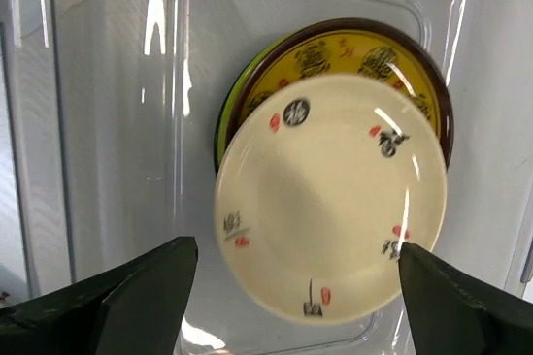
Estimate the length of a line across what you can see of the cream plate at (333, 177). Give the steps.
Physical size: about 14.2 cm
Opposite edges: (255, 299), (403, 96)
Size in pixels = sqrt((403 - 255)^2 + (299 - 96)^2) = 251 px
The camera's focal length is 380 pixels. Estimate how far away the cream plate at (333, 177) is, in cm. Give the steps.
Distance from the camera = focal length * physical size / size in pixels = 380 * 14.2 / 251 = 21.5 cm
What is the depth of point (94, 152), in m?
0.232
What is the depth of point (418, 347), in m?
0.121
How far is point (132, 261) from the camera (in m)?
0.114
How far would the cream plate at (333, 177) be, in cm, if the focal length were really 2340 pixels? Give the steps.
Distance from the camera = focal length * physical size / size in pixels = 2340 * 14.2 / 251 = 132.4 cm
